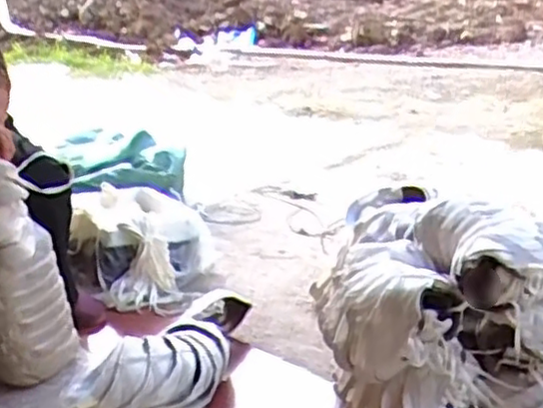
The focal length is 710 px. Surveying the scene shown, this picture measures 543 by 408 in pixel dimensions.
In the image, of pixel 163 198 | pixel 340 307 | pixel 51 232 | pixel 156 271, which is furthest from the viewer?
pixel 163 198

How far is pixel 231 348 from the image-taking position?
1.439 meters

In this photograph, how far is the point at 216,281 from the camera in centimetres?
191.2

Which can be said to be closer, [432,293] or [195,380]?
[432,293]

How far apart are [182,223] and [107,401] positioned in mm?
681

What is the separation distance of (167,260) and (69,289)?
11.69 inches

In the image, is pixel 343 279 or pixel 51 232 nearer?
pixel 343 279

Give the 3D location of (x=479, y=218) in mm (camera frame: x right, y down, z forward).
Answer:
(369, 26, 1257)

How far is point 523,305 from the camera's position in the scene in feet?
3.788

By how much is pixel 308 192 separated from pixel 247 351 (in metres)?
1.258

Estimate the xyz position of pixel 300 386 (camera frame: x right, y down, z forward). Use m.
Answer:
(0.058, 0.356, 1.388)

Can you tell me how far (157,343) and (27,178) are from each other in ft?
1.352

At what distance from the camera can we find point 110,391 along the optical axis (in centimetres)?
122.8

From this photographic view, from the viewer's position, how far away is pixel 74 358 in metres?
1.504

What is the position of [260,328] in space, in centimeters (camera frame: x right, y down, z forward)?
(-2.7, 28.9, 165.4)

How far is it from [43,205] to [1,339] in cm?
27.2

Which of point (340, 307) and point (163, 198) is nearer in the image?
point (340, 307)

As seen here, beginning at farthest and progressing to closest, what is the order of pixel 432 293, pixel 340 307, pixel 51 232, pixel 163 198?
pixel 163 198, pixel 51 232, pixel 340 307, pixel 432 293

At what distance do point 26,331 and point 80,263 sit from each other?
1.352 ft

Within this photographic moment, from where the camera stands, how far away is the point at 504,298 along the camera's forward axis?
45.60 inches

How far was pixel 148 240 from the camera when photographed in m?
1.748

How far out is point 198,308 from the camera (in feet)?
5.261

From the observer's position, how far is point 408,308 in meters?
1.132
